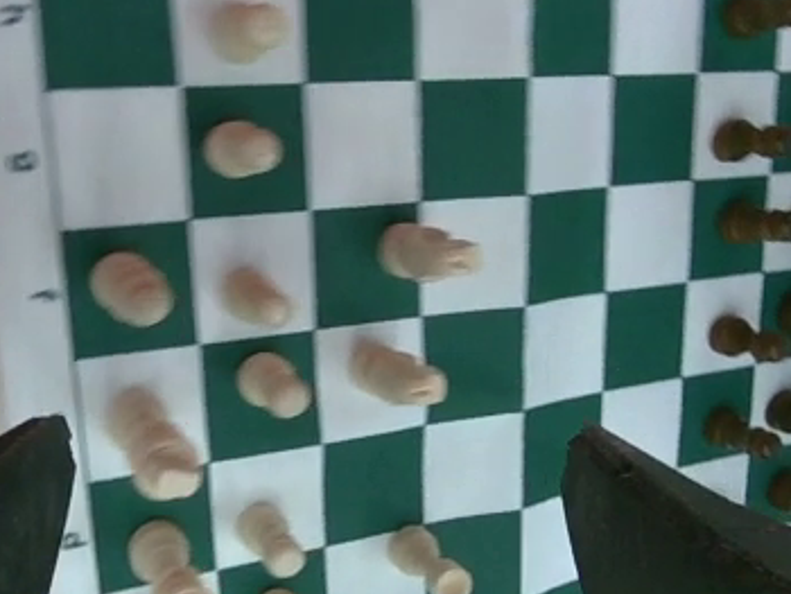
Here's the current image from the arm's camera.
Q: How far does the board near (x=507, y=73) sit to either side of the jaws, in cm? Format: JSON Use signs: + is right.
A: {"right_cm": 6.2}
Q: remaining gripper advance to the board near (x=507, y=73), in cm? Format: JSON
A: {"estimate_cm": 16.3}
